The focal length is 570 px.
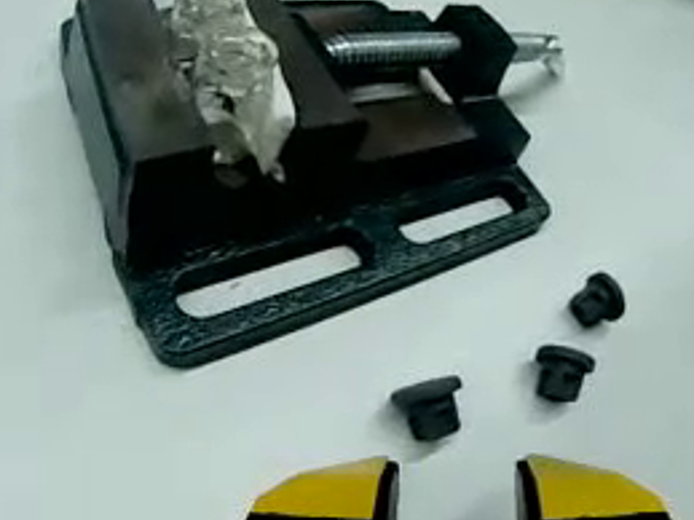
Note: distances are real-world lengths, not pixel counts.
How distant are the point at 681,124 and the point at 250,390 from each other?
328mm

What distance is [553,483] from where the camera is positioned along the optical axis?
91 mm

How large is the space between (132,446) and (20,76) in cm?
13.1

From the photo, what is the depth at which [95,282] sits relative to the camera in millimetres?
140

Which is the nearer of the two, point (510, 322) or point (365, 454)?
point (365, 454)

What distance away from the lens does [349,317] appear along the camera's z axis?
6.31 inches

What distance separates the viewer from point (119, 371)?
0.427 ft

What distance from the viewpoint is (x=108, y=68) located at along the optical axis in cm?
12.4

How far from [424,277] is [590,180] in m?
0.116

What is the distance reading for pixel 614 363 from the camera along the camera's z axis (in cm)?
18.2

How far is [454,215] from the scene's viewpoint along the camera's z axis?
0.643 ft

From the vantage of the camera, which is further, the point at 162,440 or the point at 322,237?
the point at 322,237

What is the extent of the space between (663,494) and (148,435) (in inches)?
6.16

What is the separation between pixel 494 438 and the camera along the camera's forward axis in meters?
0.152

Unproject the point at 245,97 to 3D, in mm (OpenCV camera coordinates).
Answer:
(-25, -38, 131)

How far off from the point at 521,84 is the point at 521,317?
144mm

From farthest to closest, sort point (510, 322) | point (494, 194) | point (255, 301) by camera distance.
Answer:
point (494, 194)
point (510, 322)
point (255, 301)

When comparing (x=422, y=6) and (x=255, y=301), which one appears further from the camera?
(x=422, y=6)

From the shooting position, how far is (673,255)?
230 mm

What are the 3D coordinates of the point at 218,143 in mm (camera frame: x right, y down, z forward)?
(-31, -27, 131)

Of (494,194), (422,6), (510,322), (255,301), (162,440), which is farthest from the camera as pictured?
(422,6)

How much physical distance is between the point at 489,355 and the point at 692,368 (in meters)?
0.098

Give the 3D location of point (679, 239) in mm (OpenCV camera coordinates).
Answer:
(159, -8, 240)
